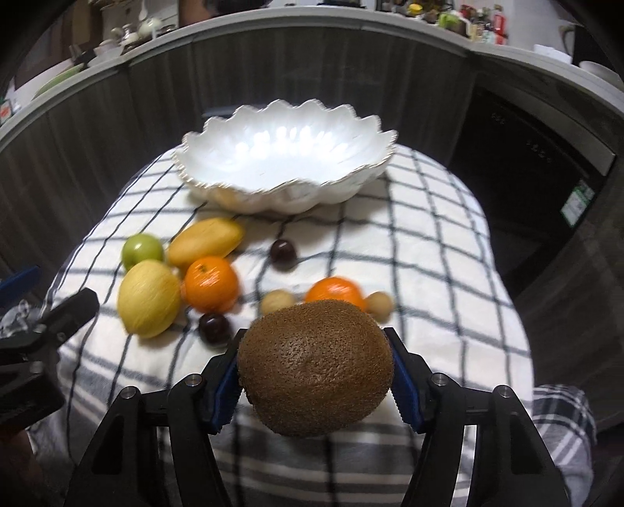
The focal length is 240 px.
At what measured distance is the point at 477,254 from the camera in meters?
0.240

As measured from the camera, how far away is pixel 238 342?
0.100 m

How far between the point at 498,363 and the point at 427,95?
0.844 metres

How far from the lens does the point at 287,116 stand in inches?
14.05

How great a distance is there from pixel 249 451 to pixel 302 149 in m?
0.393

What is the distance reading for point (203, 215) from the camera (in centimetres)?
26.3

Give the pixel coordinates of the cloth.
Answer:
[429,273]

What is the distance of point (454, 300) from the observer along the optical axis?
0.203 metres

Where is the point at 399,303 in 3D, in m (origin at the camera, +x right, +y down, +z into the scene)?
(0.073, 0.030, 0.201)

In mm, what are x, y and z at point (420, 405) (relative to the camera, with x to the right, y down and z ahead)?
(33, 43, 62)

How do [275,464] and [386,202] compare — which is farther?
[386,202]

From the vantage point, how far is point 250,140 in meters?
0.351

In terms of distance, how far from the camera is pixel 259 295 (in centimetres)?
19.7

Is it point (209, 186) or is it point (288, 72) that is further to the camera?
point (288, 72)

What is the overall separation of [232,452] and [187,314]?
0.388ft

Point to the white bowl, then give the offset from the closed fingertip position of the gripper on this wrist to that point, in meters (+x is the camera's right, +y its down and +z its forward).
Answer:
(284, 164), offset (-0.046, -0.189, 0.196)

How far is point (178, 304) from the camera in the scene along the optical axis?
165mm

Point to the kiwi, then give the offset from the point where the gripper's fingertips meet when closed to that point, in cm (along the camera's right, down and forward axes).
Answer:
(315, 367), offset (-0.1, -0.5, -5.6)

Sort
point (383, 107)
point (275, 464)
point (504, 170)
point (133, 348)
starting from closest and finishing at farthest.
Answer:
point (275, 464), point (133, 348), point (504, 170), point (383, 107)

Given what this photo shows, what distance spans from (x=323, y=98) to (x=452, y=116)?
1.548ft
